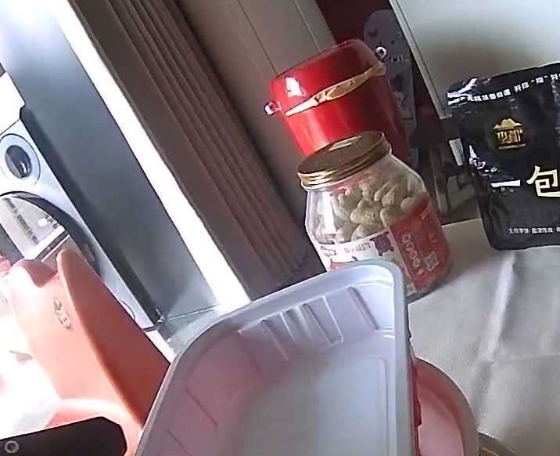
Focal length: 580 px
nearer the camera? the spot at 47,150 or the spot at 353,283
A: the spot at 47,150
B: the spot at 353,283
B
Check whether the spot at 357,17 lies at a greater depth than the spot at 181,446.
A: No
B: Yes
B
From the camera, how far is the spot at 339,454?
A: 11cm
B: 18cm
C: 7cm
B
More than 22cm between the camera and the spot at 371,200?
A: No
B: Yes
B
